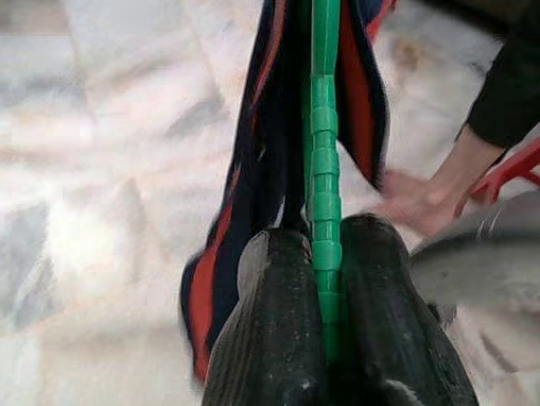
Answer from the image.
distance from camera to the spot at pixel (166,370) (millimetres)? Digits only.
737
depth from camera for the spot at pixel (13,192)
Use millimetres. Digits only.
873
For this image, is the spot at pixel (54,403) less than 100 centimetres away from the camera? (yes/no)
Yes.
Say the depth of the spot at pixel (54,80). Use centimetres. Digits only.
103.7
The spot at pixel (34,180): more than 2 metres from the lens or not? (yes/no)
No.
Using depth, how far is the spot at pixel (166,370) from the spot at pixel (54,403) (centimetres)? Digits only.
17.7
